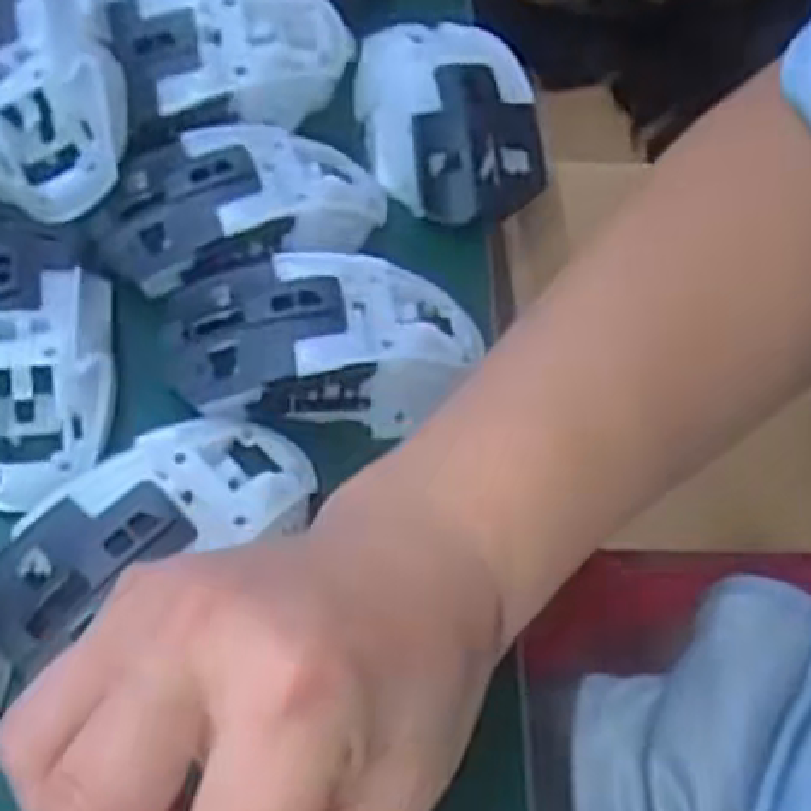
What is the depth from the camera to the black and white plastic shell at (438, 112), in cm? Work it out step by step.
Opposite edges: (448, 21), (448, 226)
Physical size parallel to the image plane ≈ 8.5 cm
Size in pixels = 226 − 21 = 205 px
Focal length ≈ 1160 px
Distance = focal length × physical size ÷ size in pixels = 1160 × 8.5 ÷ 205 = 48.1 cm
